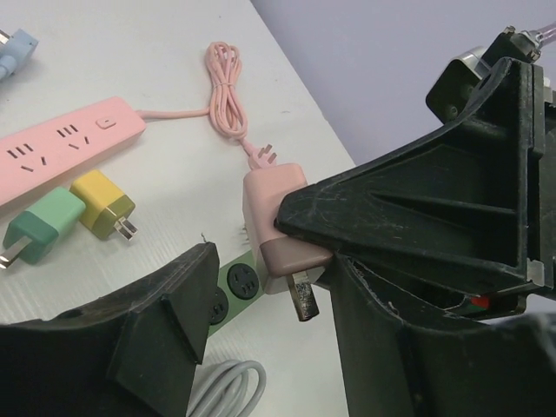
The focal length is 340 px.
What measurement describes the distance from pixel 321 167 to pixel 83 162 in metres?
0.38

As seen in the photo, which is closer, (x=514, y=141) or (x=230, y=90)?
(x=514, y=141)

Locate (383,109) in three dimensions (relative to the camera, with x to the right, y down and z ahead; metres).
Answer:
(0.194, -0.196, 0.645)

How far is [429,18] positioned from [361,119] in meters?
0.20

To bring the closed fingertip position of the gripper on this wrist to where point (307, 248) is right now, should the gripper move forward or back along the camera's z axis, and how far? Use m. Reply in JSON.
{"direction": "back", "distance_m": 0.024}

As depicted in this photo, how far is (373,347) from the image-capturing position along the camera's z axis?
7.6cm

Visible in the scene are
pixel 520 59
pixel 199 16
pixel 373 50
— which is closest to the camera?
pixel 520 59

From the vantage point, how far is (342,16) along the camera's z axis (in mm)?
644

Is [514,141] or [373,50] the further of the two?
[373,50]

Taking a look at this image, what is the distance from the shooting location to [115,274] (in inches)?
11.27

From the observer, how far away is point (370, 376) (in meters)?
0.08

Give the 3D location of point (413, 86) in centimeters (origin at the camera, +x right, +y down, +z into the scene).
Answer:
(23.6, -22.5, 60.6)

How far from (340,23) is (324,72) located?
92mm

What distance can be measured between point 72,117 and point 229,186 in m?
0.18

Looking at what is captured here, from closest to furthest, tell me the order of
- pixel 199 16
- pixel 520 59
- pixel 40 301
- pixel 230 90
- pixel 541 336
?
pixel 541 336 → pixel 520 59 → pixel 40 301 → pixel 230 90 → pixel 199 16

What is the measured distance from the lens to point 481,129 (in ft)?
0.43

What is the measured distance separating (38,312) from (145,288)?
210mm

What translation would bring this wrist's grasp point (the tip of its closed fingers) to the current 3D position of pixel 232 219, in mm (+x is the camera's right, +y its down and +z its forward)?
(-53, -7, 250)

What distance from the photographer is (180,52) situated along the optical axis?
47.7 centimetres

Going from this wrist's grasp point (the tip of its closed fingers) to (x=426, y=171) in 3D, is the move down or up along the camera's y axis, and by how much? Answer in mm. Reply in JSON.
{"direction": "up", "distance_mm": 32}

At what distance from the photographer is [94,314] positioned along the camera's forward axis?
7.1 cm

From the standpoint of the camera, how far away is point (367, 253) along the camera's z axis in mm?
121

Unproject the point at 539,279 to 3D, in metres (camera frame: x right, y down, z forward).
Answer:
(0.085, 0.022, 0.112)

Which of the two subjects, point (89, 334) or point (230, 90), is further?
point (230, 90)

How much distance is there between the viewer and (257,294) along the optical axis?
0.34 metres

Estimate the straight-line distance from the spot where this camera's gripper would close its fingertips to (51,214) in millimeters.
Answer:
180

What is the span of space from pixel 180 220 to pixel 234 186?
0.10 metres
